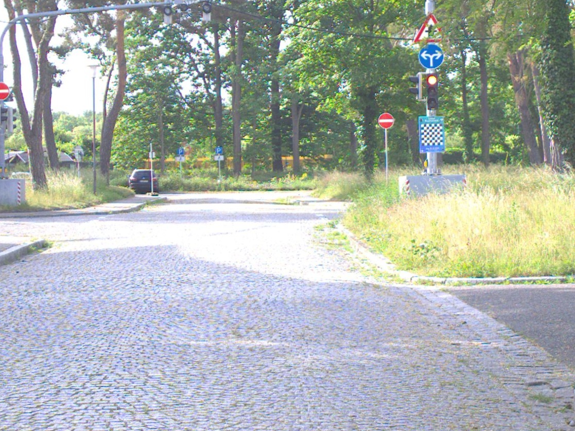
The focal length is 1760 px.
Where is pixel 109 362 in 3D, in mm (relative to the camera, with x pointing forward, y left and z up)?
(13328, 1344, -1108)

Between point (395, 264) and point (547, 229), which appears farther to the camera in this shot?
point (395, 264)

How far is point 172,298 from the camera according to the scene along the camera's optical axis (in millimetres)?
19696

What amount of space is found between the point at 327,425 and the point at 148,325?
645 centimetres

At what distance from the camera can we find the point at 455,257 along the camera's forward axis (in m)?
24.5

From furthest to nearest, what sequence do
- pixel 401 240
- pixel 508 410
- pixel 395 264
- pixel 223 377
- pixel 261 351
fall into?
pixel 401 240, pixel 395 264, pixel 261 351, pixel 223 377, pixel 508 410

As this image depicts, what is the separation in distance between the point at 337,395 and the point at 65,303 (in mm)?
8169

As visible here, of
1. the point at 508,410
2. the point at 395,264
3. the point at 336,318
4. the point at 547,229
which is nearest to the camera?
the point at 508,410

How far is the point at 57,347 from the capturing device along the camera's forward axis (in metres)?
14.7

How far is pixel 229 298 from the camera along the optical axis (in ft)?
63.9

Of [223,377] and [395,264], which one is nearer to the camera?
[223,377]

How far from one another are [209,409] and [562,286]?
11.6 m

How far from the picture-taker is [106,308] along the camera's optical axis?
733 inches

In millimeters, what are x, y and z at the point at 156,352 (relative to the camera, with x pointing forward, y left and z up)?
(14086, 1046, -1083)

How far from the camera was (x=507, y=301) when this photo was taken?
19352mm

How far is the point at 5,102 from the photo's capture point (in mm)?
61495

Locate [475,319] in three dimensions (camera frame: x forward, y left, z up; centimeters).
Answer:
(1775, -188, -103)

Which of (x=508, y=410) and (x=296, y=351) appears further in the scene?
(x=296, y=351)

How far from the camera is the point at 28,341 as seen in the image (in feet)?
49.7

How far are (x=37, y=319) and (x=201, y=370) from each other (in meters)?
4.92

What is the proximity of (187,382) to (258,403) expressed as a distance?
3.69 feet

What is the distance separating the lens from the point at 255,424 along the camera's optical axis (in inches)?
407

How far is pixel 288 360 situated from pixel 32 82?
52848mm
